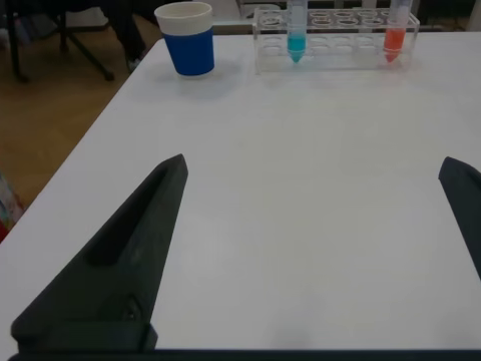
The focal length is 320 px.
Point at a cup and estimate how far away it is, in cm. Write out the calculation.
Pixel: (185, 18)
Opposite edges: (165, 39), (211, 38)
Size in the image = √((211 - 165)² + (39 - 38)²) = 46 px
Actual size ≈ 6.3 cm
Distance = focal length × actual size / size in the image = 320 × 6.3 / 46 = 43.8 cm
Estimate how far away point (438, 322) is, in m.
0.225
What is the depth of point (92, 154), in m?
0.365
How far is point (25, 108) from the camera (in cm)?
184.4
